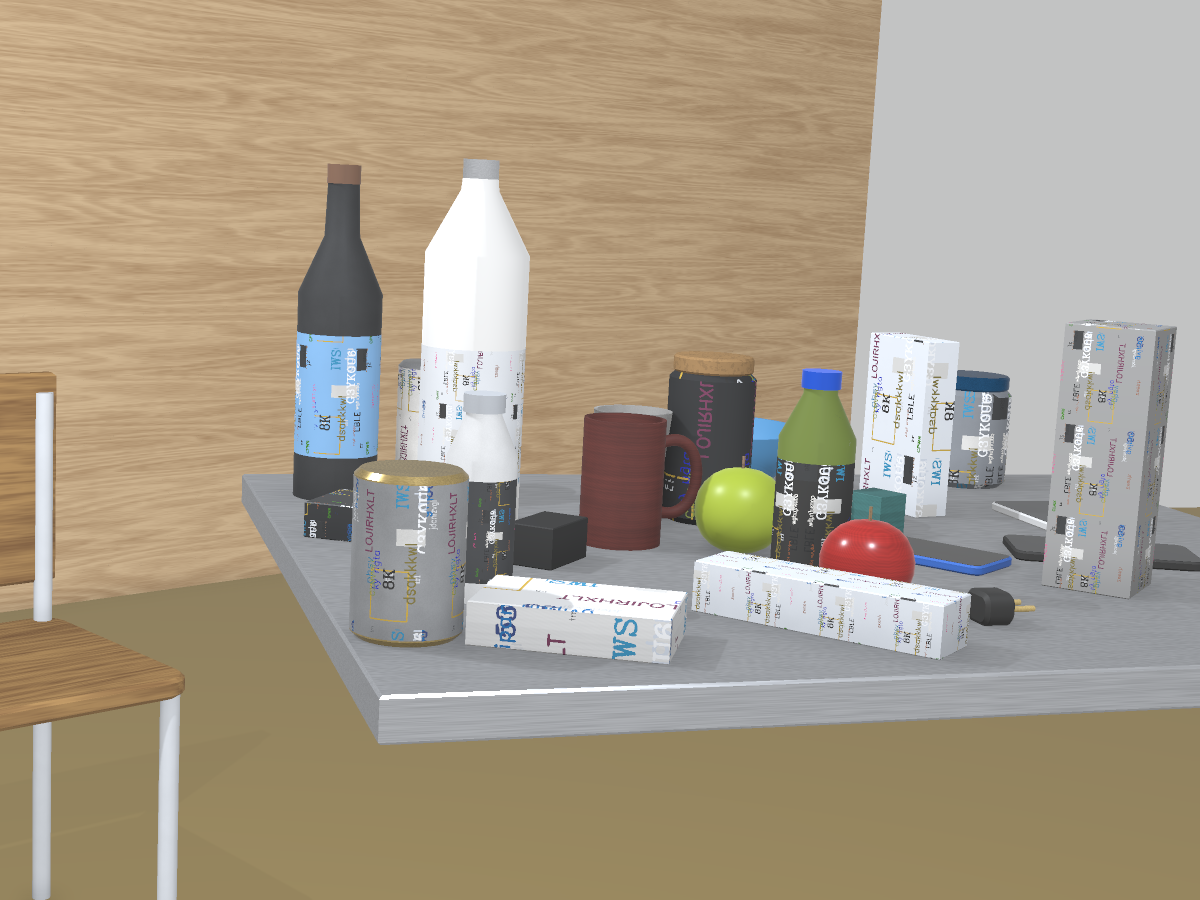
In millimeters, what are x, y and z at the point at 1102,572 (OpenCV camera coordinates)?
(392, 95, 1382)

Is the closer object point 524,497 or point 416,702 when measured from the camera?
point 416,702

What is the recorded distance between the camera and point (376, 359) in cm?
160.4

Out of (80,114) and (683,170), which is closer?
(80,114)

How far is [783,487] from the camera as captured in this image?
133.3 cm

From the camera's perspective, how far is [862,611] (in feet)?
3.903

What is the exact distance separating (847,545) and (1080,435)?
0.236m

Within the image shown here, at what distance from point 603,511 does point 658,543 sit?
5.9cm

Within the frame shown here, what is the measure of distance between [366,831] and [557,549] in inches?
78.05

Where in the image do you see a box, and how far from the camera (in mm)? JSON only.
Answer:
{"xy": [577, 619], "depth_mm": 1123}

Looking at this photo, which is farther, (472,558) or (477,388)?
(477,388)

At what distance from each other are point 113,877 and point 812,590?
6.828 feet

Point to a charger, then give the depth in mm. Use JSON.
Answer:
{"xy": [994, 606], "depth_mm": 1256}

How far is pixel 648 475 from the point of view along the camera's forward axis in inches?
57.23

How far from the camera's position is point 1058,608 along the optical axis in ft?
4.370

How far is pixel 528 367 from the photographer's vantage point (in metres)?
5.769

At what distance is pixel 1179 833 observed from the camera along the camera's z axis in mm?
3430

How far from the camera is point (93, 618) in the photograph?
458.6 centimetres

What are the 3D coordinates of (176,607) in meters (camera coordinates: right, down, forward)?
(-1.132, 0.421, 4.743)
